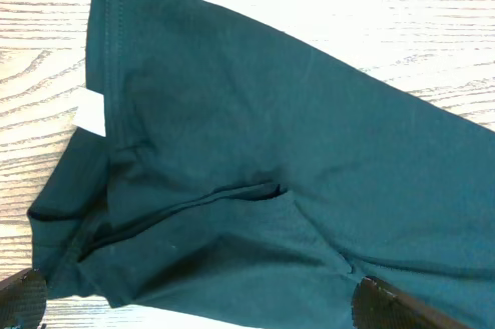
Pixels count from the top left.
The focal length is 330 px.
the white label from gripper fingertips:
17.4 centimetres
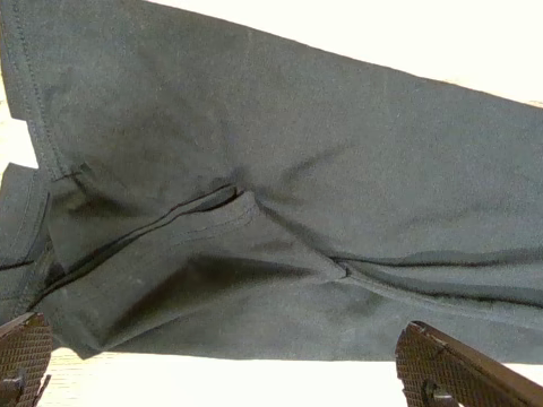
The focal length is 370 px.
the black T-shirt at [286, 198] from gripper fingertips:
16.0 centimetres
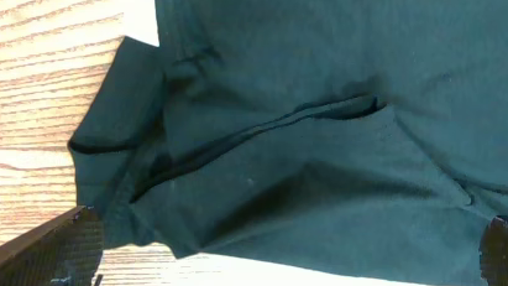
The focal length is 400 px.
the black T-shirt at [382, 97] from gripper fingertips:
15.7 centimetres
